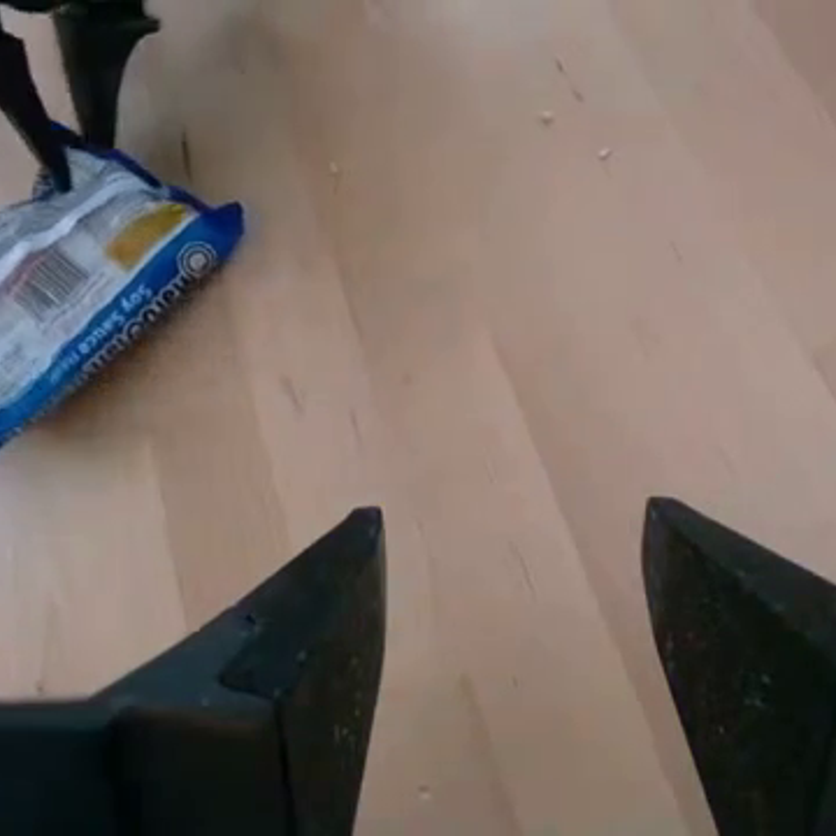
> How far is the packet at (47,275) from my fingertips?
About 27.1 cm.
